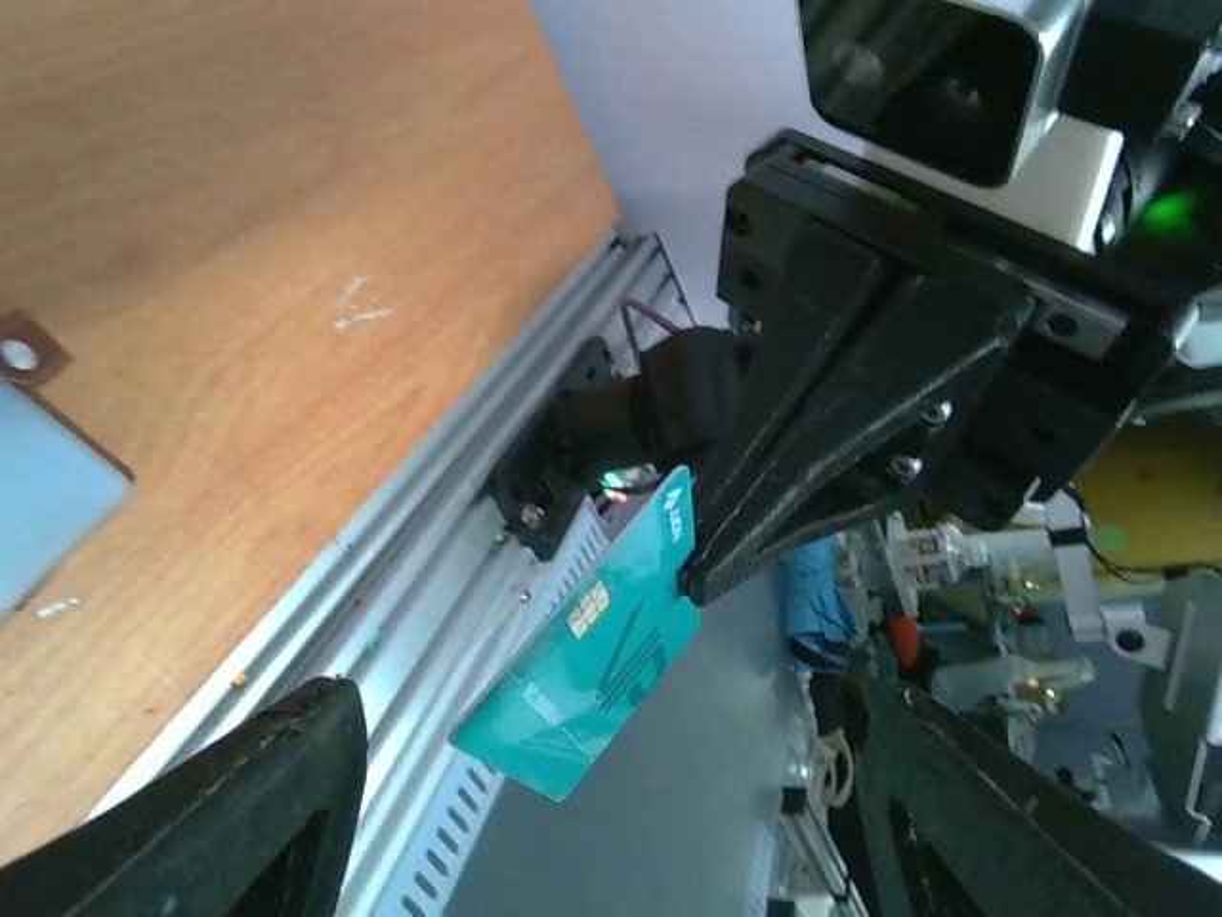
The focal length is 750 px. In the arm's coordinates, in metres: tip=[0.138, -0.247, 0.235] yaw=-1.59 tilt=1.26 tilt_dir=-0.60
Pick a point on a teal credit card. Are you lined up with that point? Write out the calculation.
Teal credit card: at (545, 721)
Where the gripper would land, going straight down: (610, 717)
Offset right in the picture ≈ 0.024 m, after correcting for the viewing angle (in raw pixels, the point is left of the landing spot)
Offset up in the picture ≈ 0.003 m
Picture right, in the arm's axes = (cos(yaw), sin(yaw)) = (cos(-1.59), sin(-1.59)) = (-0.019, -1.000)
Picture up, in the arm's axes = (-sin(yaw), cos(yaw)) = (1.000, -0.019)
Move = offset right × picture right + offset up × picture up = 0.024 × (-0.019, -1.000) + 0.003 × (1.000, -0.019) = (0.003, -0.024) m
Target = tip + move = (0.138, -0.247) + (0.003, -0.024) = (0.141, -0.271) m
Length of the move = √(0.003² + (-0.024)²) = 0.024 m
Lined up (within 0.02 m)? 0.024 ≥ 0.02, so no
